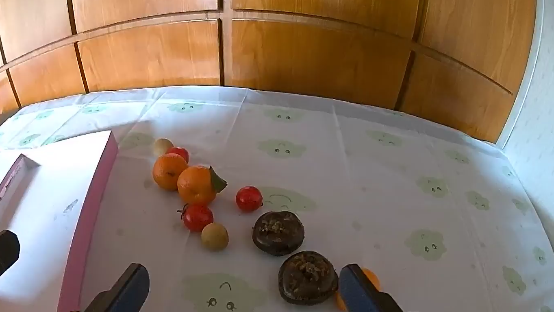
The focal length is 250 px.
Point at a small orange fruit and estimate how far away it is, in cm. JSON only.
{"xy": [168, 167], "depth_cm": 25.1}
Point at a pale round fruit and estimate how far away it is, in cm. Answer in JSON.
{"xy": [213, 235], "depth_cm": 21.1}
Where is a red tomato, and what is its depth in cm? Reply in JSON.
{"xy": [249, 198], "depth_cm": 24.5}
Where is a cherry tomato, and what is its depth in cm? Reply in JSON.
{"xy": [175, 149], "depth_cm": 28.8}
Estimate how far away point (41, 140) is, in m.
0.36
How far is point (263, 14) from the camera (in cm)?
37.8
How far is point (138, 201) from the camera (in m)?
0.26
